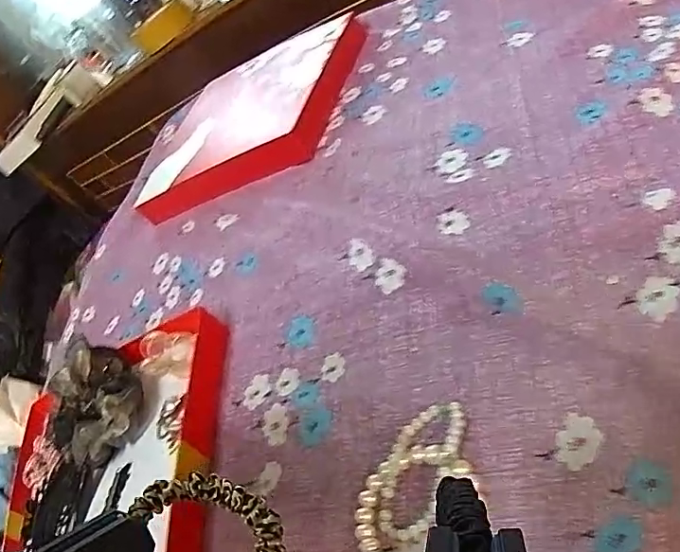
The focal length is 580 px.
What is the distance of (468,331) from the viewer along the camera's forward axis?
312mm

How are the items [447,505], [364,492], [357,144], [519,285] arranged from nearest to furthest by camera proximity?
[447,505], [364,492], [519,285], [357,144]

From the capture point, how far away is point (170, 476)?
14.86 inches

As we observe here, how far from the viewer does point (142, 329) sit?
20.83 inches

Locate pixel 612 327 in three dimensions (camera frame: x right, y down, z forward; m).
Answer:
(0.132, 0.022, 0.262)

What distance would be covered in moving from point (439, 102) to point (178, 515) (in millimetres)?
371

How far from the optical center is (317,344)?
0.376 metres

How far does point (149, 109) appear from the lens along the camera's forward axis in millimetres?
1073

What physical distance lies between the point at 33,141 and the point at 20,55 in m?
0.347

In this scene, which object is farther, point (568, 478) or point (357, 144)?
point (357, 144)

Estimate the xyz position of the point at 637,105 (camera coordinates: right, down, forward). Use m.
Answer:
(0.192, -0.125, 0.348)

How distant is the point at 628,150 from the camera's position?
32.8 centimetres

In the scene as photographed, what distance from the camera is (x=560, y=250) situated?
309 mm

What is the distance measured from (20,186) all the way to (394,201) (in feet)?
4.344

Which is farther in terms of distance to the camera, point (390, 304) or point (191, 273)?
point (191, 273)

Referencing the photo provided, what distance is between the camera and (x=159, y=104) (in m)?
1.056

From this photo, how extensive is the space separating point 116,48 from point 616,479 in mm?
1075

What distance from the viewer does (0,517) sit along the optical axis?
92.6 centimetres

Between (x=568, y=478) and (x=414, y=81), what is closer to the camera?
(x=568, y=478)

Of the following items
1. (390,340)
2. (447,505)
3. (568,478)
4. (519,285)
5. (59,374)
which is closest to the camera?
(447,505)

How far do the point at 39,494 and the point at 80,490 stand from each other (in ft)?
0.173

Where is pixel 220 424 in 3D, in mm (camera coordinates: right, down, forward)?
(-84, 98, 385)

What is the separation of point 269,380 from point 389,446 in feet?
0.381
